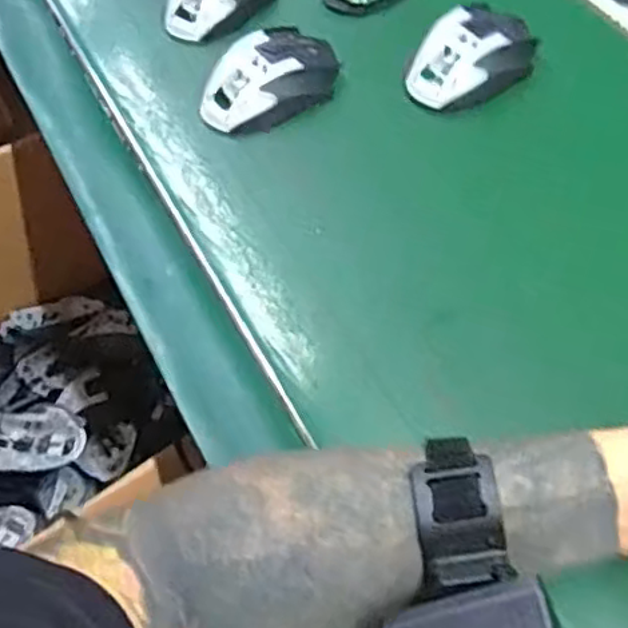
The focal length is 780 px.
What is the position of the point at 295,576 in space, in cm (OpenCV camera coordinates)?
(-0.6, 10.6, 33.2)

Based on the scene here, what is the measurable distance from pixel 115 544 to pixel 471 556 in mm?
147

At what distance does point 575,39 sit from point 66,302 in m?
0.651

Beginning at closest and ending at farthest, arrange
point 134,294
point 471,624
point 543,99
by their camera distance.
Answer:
point 471,624 → point 134,294 → point 543,99

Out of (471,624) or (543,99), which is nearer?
(471,624)

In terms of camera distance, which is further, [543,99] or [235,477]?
[543,99]

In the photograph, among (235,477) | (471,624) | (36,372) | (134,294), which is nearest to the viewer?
(471,624)

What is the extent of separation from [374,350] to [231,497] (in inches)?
18.09

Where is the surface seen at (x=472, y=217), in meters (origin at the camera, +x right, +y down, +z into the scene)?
(0.158, -0.097, 0.752)

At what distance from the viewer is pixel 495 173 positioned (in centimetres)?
72.7

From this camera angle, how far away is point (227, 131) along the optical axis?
58.4cm

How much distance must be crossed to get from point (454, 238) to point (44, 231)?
488 millimetres

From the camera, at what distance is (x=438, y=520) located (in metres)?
0.333

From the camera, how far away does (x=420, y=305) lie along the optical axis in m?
0.780

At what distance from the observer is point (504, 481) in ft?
1.111

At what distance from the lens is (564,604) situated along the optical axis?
1.321ft

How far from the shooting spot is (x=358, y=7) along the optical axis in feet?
2.149

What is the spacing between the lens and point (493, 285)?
781mm

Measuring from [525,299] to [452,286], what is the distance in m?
0.076

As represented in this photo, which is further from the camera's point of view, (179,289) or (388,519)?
(179,289)

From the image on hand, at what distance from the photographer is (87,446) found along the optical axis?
0.916 metres

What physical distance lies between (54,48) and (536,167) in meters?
0.452

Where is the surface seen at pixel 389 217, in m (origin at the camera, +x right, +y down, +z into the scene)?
(0.075, -0.096, 0.743)
